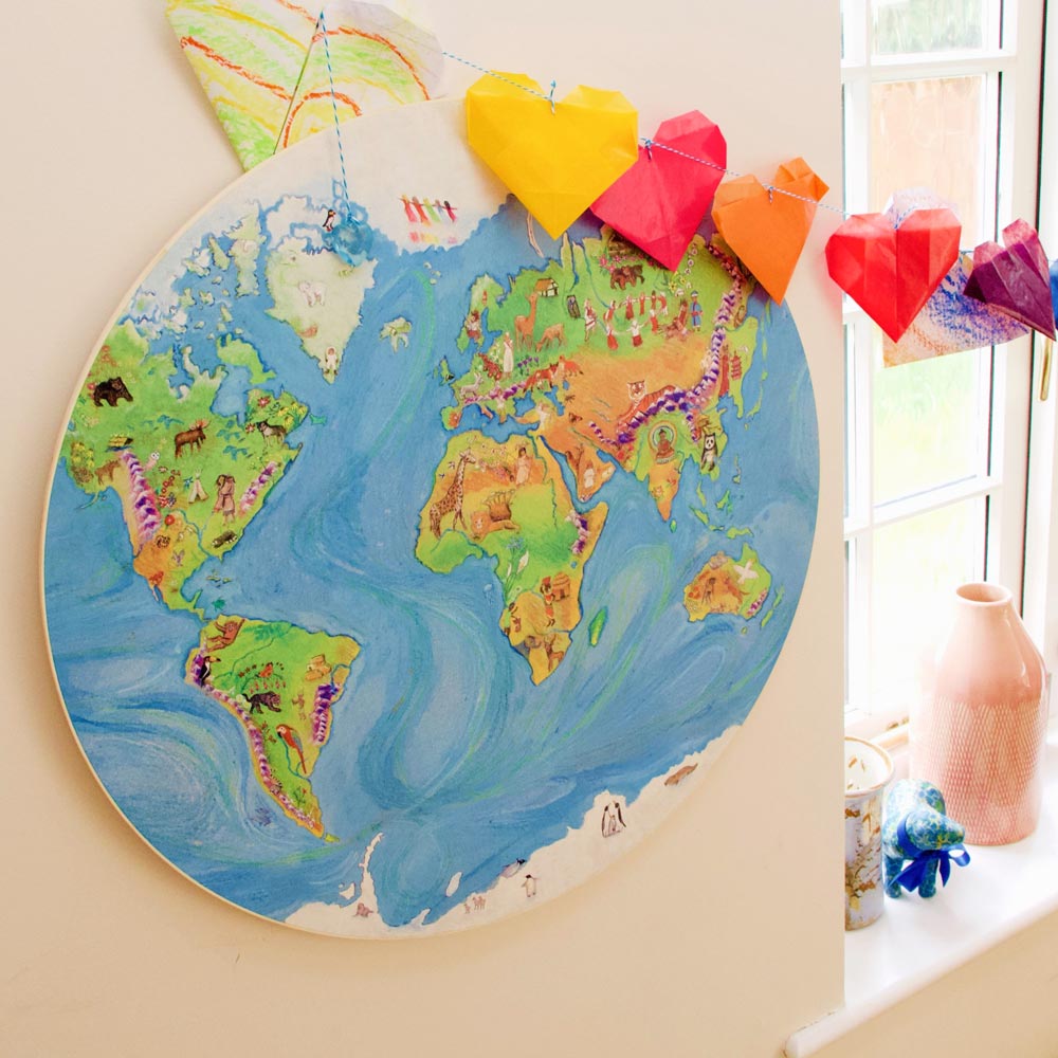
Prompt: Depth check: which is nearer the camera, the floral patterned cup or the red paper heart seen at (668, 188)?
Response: The red paper heart is closer to the camera.

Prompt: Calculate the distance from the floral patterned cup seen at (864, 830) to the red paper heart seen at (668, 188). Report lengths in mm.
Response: Close to 578 millimetres.

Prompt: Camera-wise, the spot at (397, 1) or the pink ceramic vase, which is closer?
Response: Looks like the spot at (397, 1).

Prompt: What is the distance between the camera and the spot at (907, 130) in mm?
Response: 1439 millimetres or so.

